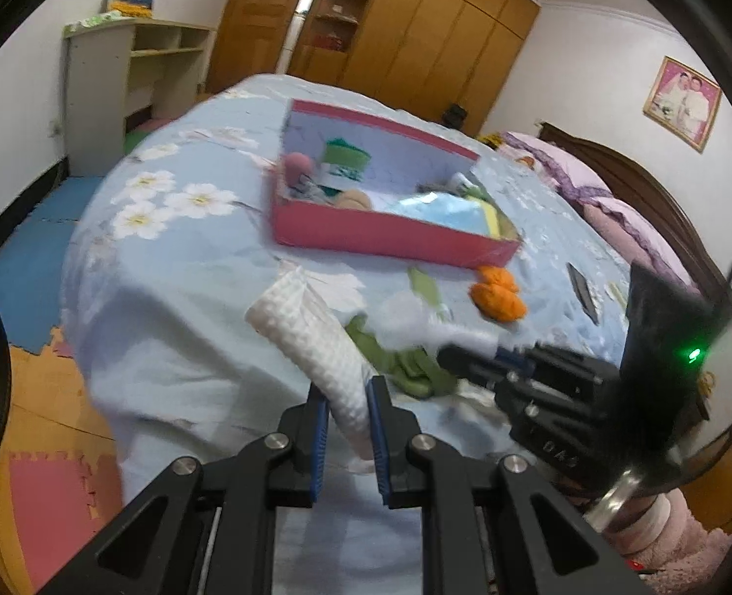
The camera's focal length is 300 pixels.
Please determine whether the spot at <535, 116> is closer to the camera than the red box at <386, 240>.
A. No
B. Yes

A

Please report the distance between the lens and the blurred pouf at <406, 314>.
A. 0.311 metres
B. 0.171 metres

B

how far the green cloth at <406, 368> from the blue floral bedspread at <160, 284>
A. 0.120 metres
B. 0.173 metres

B

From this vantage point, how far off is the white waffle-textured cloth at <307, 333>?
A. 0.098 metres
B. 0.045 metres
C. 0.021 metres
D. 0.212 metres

A

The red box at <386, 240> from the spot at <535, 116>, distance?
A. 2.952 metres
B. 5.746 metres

A

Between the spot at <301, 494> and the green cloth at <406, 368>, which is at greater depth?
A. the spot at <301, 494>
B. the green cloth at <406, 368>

B

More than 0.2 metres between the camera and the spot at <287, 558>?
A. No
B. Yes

A

